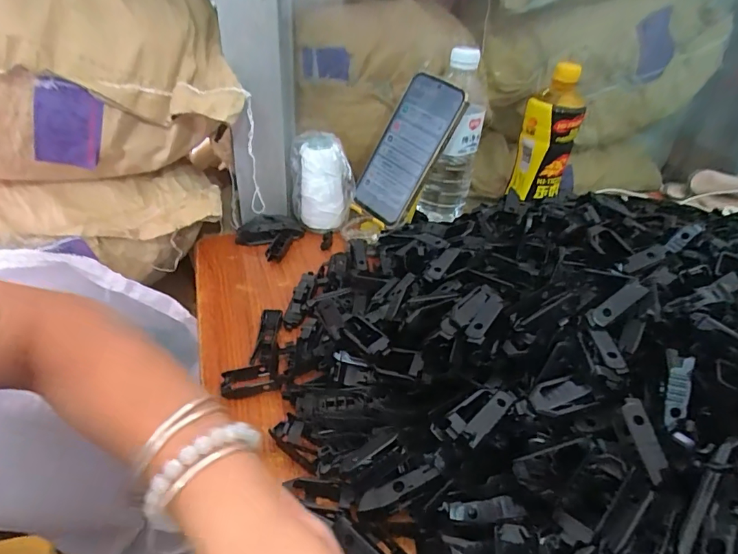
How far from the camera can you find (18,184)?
513 mm

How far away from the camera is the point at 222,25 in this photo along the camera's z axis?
47.3 centimetres

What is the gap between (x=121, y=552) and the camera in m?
0.647

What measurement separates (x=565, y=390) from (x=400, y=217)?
0.292 metres

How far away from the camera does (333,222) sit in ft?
1.914

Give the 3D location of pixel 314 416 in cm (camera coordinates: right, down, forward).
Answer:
(-4.1, 10.3, 34.2)

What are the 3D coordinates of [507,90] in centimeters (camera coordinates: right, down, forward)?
(20.4, -27.4, 67.8)

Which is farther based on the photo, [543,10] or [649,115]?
[649,115]

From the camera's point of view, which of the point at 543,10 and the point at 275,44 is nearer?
the point at 275,44

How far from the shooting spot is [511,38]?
2.171 ft

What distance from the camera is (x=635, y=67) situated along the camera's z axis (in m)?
0.700

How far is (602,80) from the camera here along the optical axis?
69.7 centimetres

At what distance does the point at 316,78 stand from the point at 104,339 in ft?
1.429

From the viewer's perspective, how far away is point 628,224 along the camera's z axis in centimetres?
37.7

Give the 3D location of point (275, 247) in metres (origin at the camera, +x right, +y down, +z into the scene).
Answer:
(-0.108, -0.035, 0.535)

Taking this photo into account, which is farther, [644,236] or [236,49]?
[236,49]

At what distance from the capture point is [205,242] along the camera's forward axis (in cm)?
54.9

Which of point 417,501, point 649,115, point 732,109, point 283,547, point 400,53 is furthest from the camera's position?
point 732,109

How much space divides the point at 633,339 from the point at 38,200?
1.962 ft

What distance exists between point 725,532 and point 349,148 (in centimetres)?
54.7

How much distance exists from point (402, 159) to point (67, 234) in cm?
38.5

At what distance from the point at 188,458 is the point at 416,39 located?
1.837 feet

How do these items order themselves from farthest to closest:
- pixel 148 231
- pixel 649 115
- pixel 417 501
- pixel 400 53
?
pixel 649 115, pixel 400 53, pixel 148 231, pixel 417 501
